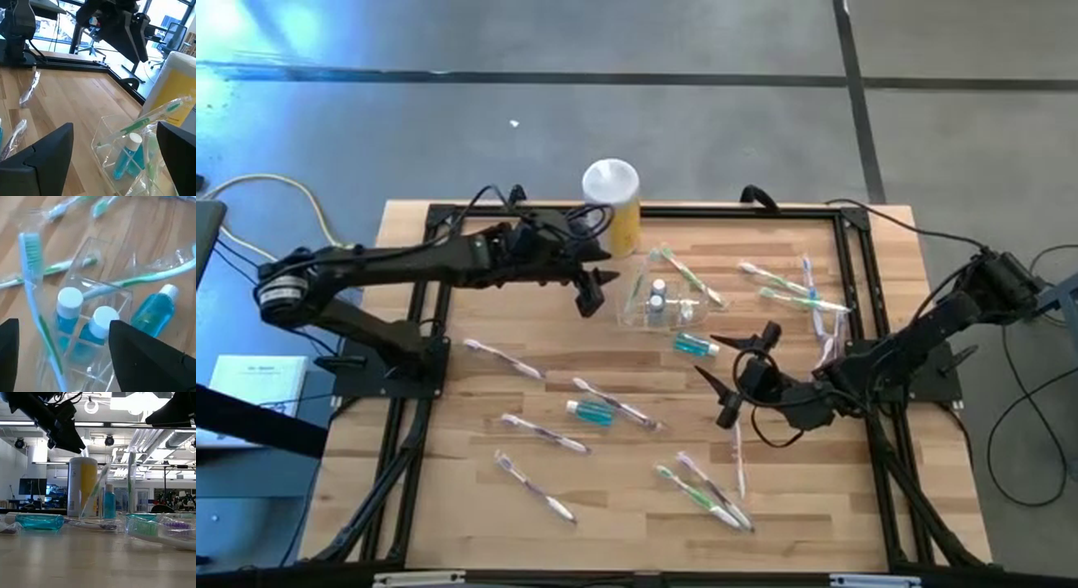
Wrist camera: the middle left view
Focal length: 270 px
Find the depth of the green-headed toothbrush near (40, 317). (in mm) 217 millimeters.
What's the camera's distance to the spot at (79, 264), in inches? 15.5 inches.
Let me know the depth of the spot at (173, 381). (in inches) 2.7 inches.
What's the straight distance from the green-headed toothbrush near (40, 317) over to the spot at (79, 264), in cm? 19.0 centimeters.
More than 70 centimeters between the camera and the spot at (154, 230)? No.
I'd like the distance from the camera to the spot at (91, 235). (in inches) 17.2 inches.
